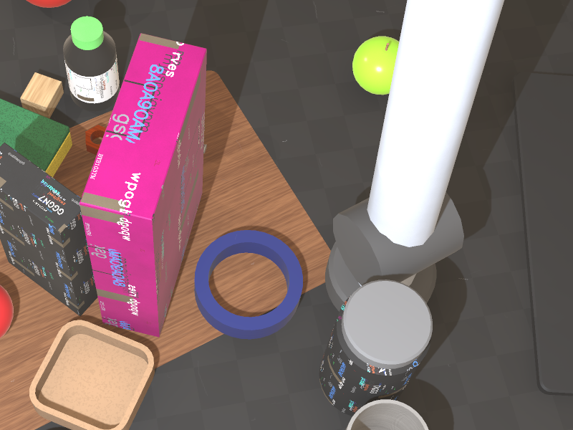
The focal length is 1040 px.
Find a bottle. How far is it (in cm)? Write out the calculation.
Pixel: (91, 65)
Opposite edges: (66, 67), (116, 59)
Size in the image = sqrt((116 - 66)**2 + (67 - 59)**2) = 51 px
Actual size ~ 4.9 cm
Distance from the camera = focal length * actual size / size in the image = 1040 * 4.9 / 51 = 99.9 cm
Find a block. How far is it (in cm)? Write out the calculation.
Pixel: (42, 94)
Opposite edges: (33, 111), (50, 77)
Size in the image = sqrt((50 - 33)**2 + (111 - 77)**2) = 38 px
Actual size ~ 3.9 cm
Distance from the camera = focal length * actual size / size in the image = 1040 * 3.9 / 38 = 106.7 cm
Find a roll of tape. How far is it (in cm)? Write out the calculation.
Pixel: (261, 248)
Opposite edges: (194, 284), (302, 284)
Size in the image = 302 - 194 = 108 px
Actual size ~ 10.1 cm
Distance from the camera = focal length * actual size / size in the image = 1040 * 10.1 / 108 = 97.3 cm
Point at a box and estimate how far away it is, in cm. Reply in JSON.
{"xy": [44, 231], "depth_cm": 83.0}
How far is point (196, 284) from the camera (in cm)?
96.5
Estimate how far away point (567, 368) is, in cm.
97.2
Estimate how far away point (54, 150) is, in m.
1.005
